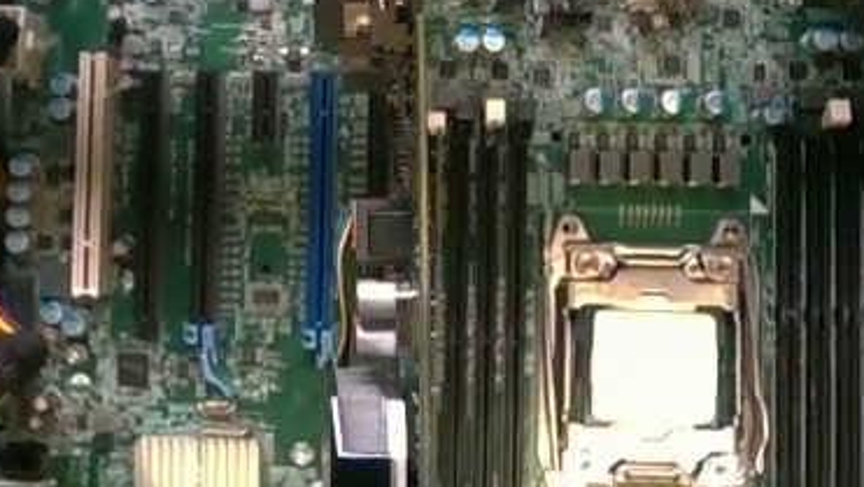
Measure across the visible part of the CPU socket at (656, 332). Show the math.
True size ≈ 8.2 cm
Endpoints: (654, 484), (658, 246)
Size in pixels = √((658 − 654)² + (484 − 246)²) = 238 px
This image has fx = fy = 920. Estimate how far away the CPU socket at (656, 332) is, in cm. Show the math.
Depth = focal length × true size / size in pixels = 920 × 8.2 / 238 = 31.7 cm
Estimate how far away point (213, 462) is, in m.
0.322
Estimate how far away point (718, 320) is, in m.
0.317
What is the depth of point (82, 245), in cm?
32.1
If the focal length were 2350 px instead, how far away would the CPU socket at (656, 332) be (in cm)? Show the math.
Depth = focal length × true size / size in pixels = 2350 × 8.2 / 238 = 81.0 cm
